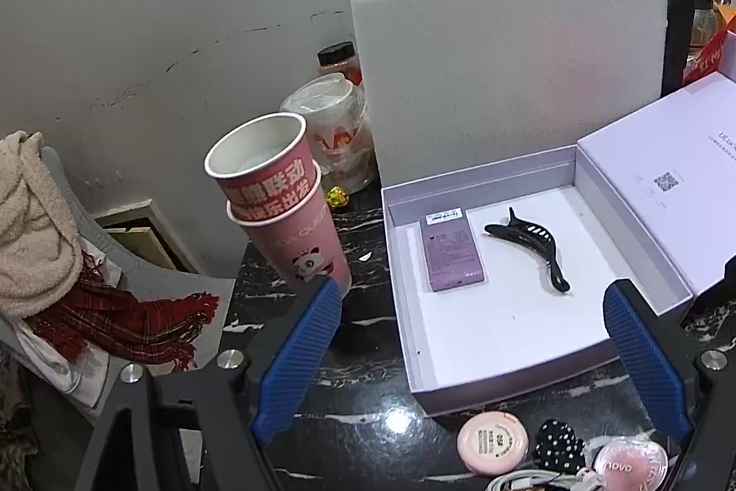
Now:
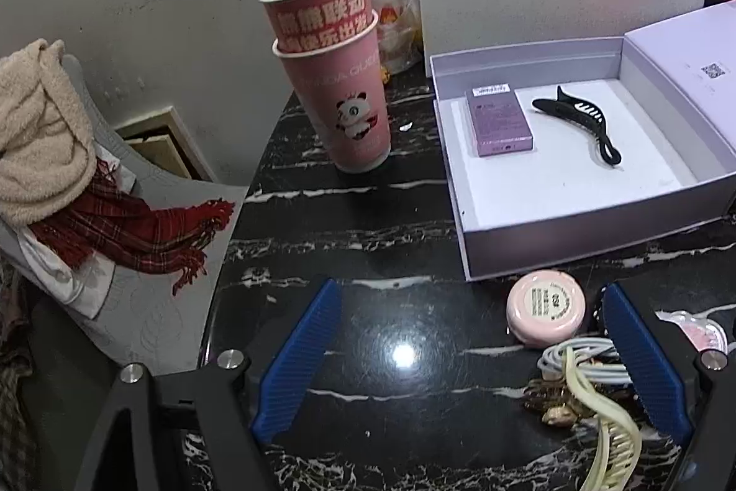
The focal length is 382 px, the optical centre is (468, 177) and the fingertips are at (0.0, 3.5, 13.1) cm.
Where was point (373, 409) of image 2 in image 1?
out of view
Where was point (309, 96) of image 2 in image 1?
[266, 252]
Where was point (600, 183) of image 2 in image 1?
[549, 313]
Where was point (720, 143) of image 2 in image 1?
[669, 268]
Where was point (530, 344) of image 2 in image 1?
[479, 473]
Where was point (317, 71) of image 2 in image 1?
[269, 236]
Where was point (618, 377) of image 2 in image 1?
out of view
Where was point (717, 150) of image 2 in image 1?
[666, 274]
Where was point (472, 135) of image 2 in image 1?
[426, 270]
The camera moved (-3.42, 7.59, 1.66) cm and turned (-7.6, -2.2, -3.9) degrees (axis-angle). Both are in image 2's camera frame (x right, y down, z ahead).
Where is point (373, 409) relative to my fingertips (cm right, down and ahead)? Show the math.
Same point in image 1: out of view, so can't triangulate
Depth by eye ≈ 19.7 cm
Right of the camera ≈ -5.8 cm
Down from the camera ≈ 14.2 cm
From the fingertips = (right, down, depth) - fingertips = (-5.8, 14.2, 19.7) - (0.0, 3.5, 13.1) = (-5.8, 10.7, 6.6) cm
Between the fingers? no
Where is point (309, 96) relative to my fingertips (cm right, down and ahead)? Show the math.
Same point in image 1: (266, 252)
Lens distortion: too large to triangulate
Depth by eye ≈ 27.1 cm
Right of the camera ≈ -12.2 cm
Down from the camera ≈ -6.2 cm
From the fingertips = (right, down, depth) - fingertips = (-12.2, -6.2, 27.1) - (0.0, 3.5, 13.1) = (-12.2, -9.7, 14.0) cm
Between the fingers? no
